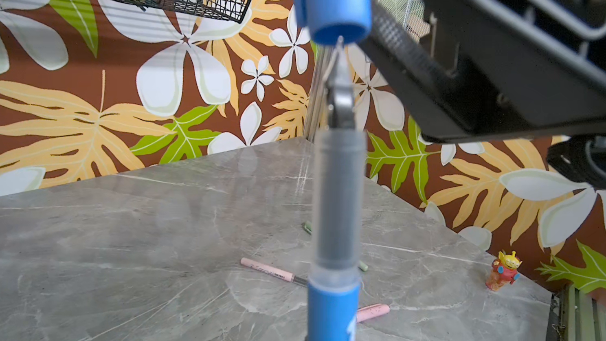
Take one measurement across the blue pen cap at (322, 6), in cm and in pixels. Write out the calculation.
Physical size ~ 1.6 cm
Endpoints: (295, 8), (371, 4)
Size in the image = sqrt((371 - 295)**2 + (8 - 4)**2) = 76 px
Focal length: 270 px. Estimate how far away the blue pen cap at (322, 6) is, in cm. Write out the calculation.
Depth = focal length * physical size / size in the image = 270 * 1.6 / 76 = 5.7 cm
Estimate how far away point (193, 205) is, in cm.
48.8
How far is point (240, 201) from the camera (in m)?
0.527
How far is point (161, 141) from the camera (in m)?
0.550
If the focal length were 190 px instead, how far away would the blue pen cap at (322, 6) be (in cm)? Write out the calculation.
Depth = focal length * physical size / size in the image = 190 * 1.6 / 76 = 4.0 cm
